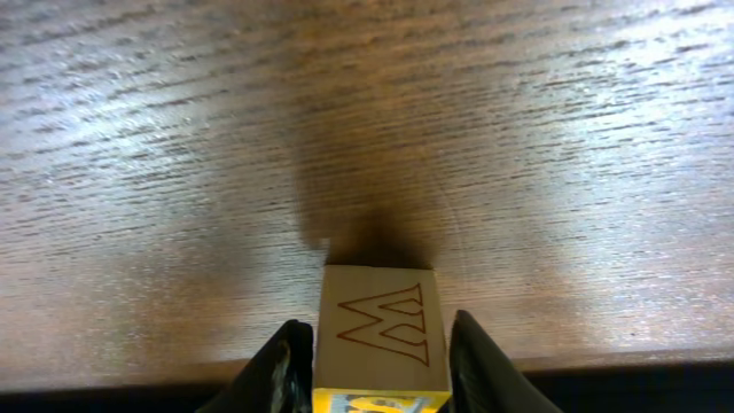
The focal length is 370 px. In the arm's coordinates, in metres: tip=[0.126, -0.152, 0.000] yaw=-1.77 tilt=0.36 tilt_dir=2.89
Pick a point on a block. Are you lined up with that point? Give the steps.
Block: pixel (381, 373)
Where the gripper would land: (365, 286)
Error right in the image ≈ 0.004 m
Error up in the image ≈ 0.010 m, ignoring height (the point only appears below the landing spot because of the viewpoint)
Image right, in the arm's axes = (cos(yaw), sin(yaw)) = (cos(-1.77), sin(-1.77)) = (-0.198, -0.980)
Image up, in the arm's axes = (-sin(yaw), cos(yaw)) = (0.980, -0.198)
Move = error right × image right + error up × image up = 0.004 × (-0.198, -0.980) + 0.010 × (0.980, -0.198) = (0.009, -0.006) m
New position = tip + move = (0.126, -0.152) + (0.009, -0.006) = (0.135, -0.158) m
Length of the move = √(0.009² + (-0.006)²) = 0.011 m
Lined up (within 0.02 m)? 0.011 < 0.02, so yes
